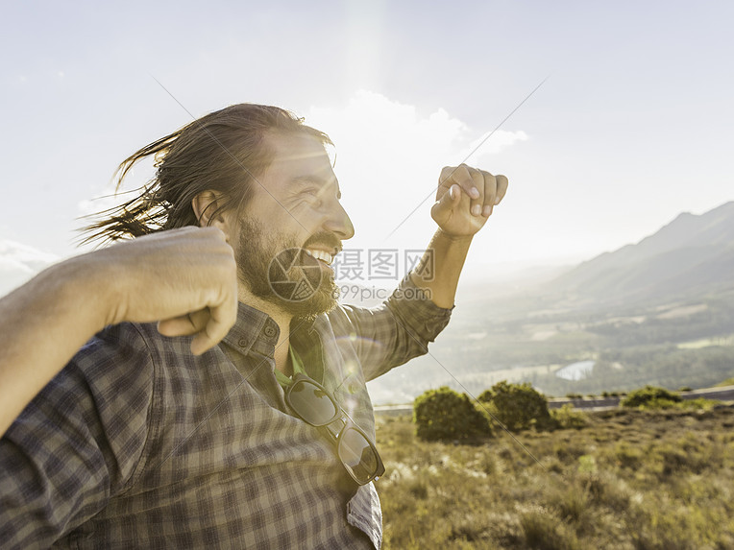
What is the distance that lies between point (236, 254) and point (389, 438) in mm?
10889

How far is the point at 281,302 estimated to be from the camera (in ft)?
7.21

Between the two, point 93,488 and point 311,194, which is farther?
point 311,194

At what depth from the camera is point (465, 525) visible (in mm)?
5179

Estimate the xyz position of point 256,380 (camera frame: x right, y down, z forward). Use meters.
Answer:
(-0.43, 0.41, 1.72)

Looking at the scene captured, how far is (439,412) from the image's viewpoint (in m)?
12.1

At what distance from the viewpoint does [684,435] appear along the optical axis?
1180cm

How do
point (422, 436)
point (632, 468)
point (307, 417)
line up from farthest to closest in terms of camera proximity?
1. point (422, 436)
2. point (632, 468)
3. point (307, 417)

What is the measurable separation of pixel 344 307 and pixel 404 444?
8931 millimetres

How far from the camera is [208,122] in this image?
251 cm

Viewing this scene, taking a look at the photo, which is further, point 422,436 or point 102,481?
point 422,436

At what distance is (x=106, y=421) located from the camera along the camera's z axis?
118 cm

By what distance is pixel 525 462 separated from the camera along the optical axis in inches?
346

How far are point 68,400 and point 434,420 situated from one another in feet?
38.3

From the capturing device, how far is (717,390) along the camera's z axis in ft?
103

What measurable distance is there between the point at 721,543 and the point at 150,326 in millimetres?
6653

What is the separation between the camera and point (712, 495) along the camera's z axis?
6.93m

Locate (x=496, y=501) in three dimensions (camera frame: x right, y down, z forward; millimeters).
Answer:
(1744, 3068, 6140)

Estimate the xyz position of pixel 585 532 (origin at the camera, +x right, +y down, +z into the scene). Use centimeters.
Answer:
(249, 294, 522)

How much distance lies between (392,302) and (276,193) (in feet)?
3.61

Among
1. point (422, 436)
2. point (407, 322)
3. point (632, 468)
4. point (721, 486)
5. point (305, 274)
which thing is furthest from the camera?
point (422, 436)

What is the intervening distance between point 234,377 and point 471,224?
5.53 feet
